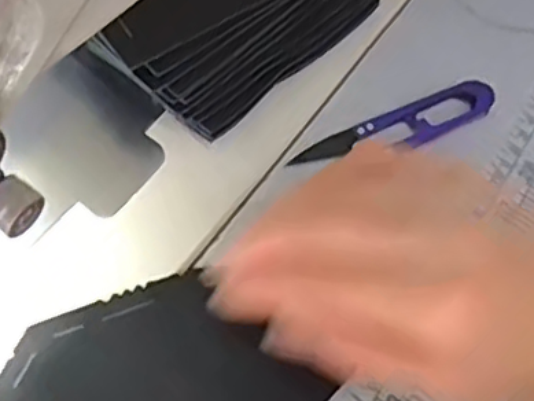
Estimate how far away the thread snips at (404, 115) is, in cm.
35.3
